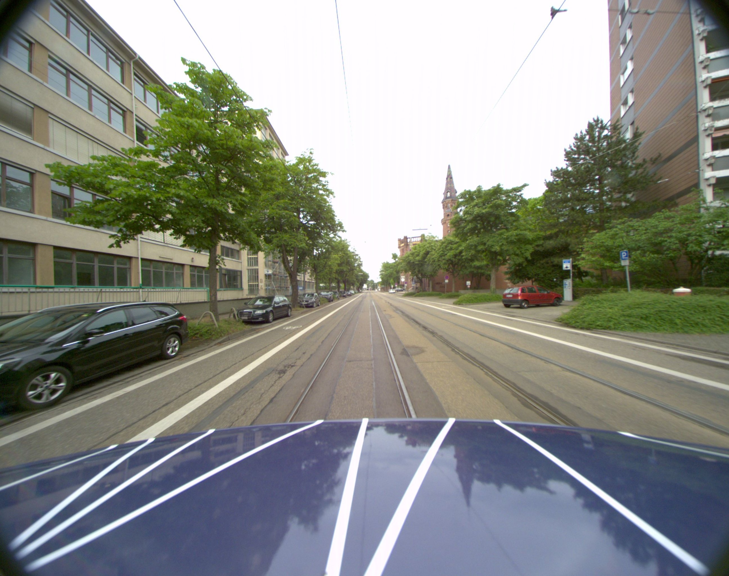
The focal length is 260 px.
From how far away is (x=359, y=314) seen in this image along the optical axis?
1630cm

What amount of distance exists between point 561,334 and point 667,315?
2969 millimetres

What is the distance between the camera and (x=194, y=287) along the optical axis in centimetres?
2802

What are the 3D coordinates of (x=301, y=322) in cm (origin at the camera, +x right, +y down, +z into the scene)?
(-349, 172, 1399)

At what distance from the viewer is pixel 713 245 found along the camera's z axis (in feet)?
39.9

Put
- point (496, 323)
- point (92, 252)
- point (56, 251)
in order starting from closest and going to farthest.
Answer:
point (496, 323), point (56, 251), point (92, 252)

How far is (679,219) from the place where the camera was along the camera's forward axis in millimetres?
13033

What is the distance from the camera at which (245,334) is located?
33.8ft

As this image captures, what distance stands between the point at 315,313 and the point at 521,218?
20139mm

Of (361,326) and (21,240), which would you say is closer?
(361,326)

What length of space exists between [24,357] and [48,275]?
58.3ft

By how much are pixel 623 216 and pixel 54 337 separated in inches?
1150

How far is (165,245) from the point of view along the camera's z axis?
78.1ft

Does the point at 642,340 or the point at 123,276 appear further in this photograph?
the point at 123,276

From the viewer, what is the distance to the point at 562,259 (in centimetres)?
2061

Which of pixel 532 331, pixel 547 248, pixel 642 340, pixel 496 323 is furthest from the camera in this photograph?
pixel 547 248

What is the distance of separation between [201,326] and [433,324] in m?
9.12

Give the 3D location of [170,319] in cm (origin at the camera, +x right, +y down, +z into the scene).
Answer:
(-524, 77, 685)

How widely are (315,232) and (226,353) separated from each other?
17483mm

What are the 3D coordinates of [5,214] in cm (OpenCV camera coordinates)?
(-1881, -399, 1337)

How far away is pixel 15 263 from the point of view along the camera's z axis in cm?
1510

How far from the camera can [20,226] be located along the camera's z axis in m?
13.9

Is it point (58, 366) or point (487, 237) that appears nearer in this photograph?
point (58, 366)
